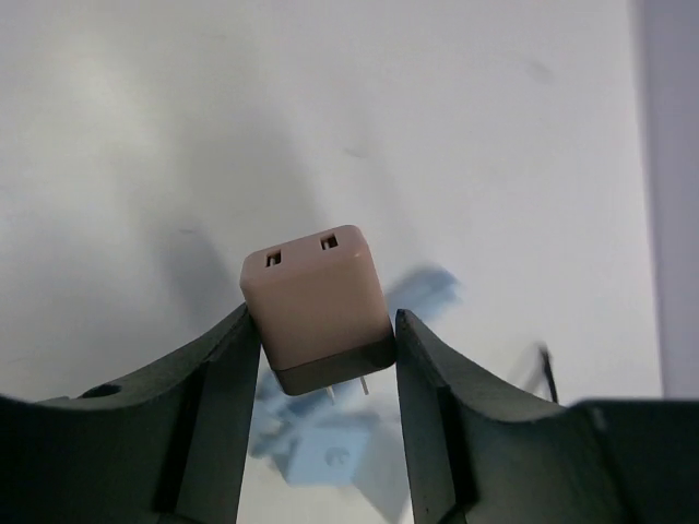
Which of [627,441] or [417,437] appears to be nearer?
[627,441]

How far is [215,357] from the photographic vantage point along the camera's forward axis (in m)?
0.096

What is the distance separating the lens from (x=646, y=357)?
68.5 cm

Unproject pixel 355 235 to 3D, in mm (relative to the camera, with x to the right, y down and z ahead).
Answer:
(2, -9, 133)

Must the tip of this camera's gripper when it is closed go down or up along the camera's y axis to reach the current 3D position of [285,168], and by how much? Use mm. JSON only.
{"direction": "up", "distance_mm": 80}

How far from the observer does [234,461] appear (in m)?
0.104

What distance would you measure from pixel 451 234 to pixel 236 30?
230 mm

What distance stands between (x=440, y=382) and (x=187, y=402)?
4.7 centimetres

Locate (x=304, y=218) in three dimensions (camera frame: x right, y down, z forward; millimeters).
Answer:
(-30, -31, 291)

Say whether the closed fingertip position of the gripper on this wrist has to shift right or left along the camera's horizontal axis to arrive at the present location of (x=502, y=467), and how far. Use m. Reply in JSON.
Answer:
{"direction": "right", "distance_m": 0.025}

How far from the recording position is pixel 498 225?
40.9 centimetres

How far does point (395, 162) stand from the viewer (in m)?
0.325

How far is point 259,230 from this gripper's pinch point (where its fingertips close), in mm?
141

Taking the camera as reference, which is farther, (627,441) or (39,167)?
(39,167)

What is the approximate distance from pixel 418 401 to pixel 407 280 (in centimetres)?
26.5

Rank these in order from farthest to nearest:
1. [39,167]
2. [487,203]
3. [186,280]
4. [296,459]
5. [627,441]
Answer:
[487,203]
[296,459]
[186,280]
[39,167]
[627,441]

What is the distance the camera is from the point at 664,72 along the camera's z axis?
459 millimetres

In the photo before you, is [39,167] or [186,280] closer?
[39,167]

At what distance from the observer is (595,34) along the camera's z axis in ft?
1.436

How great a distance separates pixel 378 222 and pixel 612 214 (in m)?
0.366

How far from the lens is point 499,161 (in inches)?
15.43

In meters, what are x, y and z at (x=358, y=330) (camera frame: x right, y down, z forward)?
(0.003, 0.020, 0.130)

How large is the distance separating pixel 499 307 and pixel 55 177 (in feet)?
1.264

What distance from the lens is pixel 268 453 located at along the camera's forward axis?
0.288 m

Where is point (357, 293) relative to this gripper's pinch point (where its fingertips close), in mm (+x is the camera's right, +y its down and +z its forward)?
(9, -9, -24)

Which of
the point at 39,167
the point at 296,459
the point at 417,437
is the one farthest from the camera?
the point at 296,459

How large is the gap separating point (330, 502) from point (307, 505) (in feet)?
0.077
